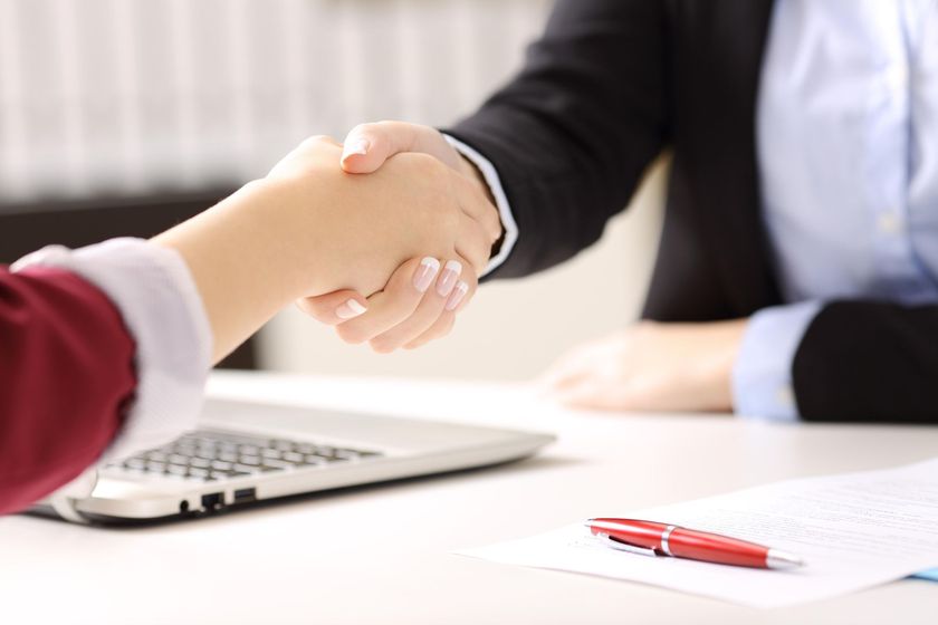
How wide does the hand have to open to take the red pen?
0.5 inches
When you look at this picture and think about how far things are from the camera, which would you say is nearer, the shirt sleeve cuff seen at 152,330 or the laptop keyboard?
the shirt sleeve cuff
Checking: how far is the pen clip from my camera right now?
36.1 inches
